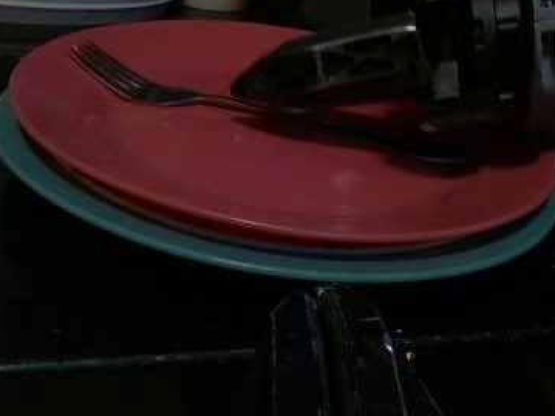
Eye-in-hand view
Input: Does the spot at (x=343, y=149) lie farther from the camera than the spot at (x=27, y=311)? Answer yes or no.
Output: yes
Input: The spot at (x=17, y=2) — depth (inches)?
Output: 16.3
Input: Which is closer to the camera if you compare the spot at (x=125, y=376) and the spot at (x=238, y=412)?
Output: spot at (x=238, y=412)
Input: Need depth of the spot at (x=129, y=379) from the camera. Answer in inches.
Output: 6.5
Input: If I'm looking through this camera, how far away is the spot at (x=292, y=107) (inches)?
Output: 9.7
